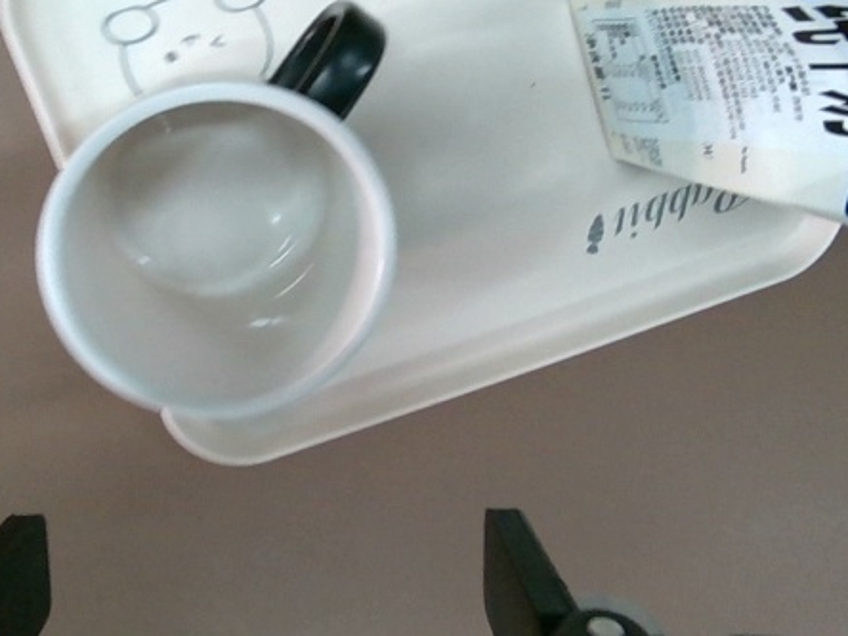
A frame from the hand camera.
Projected onto the approach axis, the distance from the fingertips to the cup @ (216, 251) comes to 12.9 cm.
The left/right gap between the gripper fingers and the cup @ (216, 251) measures 2.9 cm left.
Seen from the hand camera, aiming at the cup @ (216, 251) calls for a shift up.
